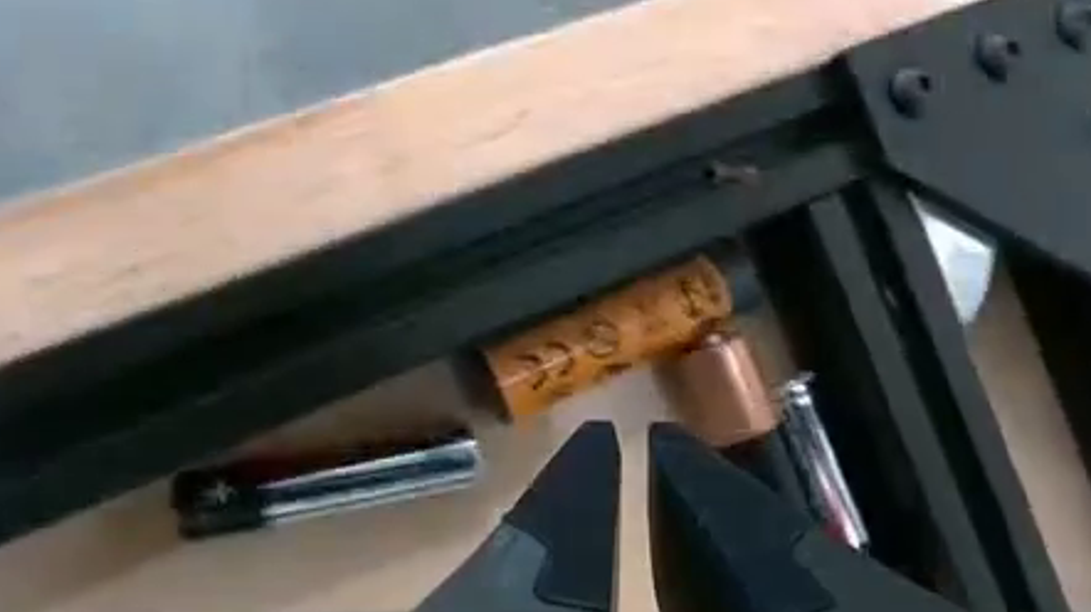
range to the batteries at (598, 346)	12.9cm
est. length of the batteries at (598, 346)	4.3cm
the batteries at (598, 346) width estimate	1.2cm
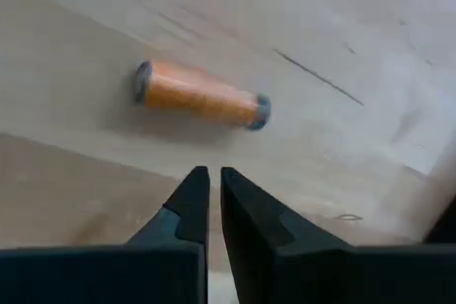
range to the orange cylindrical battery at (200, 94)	12.0cm
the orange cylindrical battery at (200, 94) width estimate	1.6cm
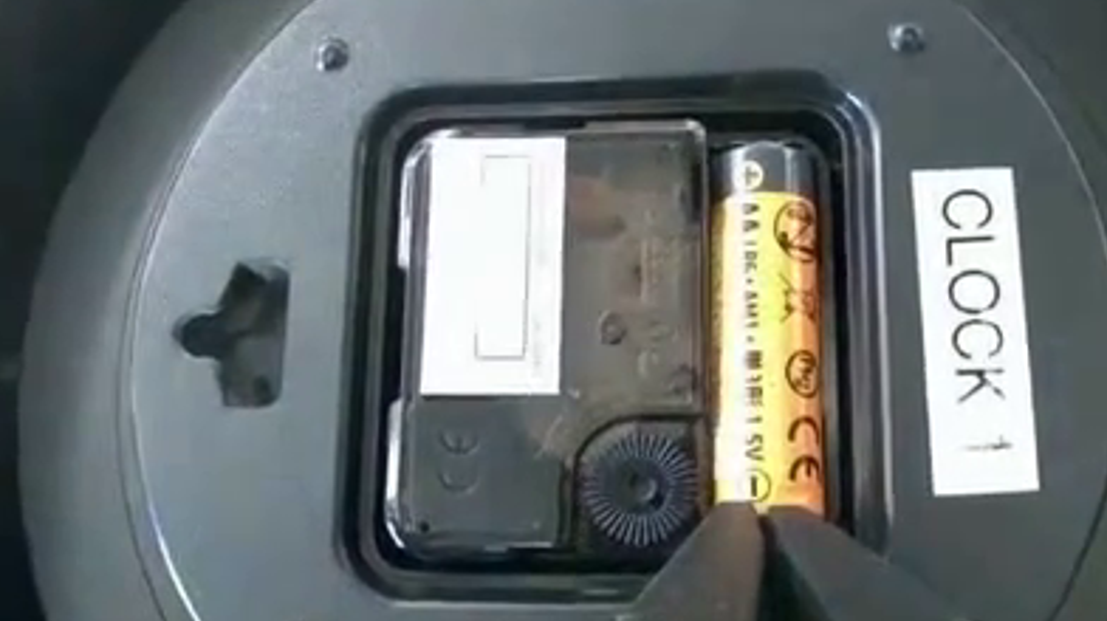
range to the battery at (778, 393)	10.4cm
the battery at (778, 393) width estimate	1.3cm
